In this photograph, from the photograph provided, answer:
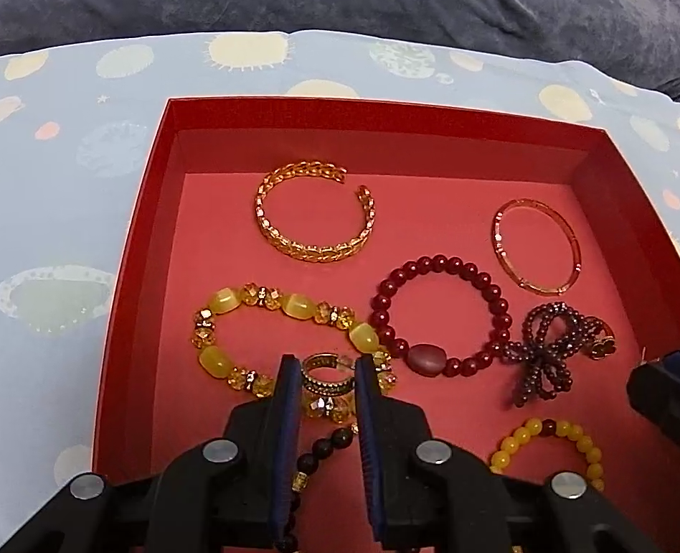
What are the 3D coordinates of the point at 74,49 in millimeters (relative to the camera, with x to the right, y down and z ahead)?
(-221, -186, 284)

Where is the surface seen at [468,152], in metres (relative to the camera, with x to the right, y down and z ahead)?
(0.070, -0.066, 0.225)

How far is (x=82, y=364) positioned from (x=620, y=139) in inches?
15.44

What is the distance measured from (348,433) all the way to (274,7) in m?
0.68

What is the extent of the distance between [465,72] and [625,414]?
266 millimetres

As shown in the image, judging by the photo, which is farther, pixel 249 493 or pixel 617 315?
pixel 617 315

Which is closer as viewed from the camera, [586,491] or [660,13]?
[586,491]

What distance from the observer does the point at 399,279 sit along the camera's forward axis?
0.645ft

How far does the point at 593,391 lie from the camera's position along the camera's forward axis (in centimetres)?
18.0

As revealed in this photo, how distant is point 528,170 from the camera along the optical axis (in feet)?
0.78

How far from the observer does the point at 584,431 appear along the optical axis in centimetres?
16.9

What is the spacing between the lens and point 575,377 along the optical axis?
0.18 meters

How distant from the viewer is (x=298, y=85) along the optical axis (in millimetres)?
273

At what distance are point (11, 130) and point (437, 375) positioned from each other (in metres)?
0.30

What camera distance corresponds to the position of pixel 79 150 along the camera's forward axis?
22.3 cm

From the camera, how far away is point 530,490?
0.07 m

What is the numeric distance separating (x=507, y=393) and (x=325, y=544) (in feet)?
0.32

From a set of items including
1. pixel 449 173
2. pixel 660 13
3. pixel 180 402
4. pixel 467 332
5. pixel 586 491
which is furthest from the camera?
pixel 660 13

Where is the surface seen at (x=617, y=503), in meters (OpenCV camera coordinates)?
(0.125, 0.104, 0.151)

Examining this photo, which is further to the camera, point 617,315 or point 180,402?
point 617,315

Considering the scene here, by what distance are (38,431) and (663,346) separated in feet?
0.94

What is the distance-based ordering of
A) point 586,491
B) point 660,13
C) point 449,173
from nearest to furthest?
1. point 586,491
2. point 449,173
3. point 660,13

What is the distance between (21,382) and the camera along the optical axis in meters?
0.15
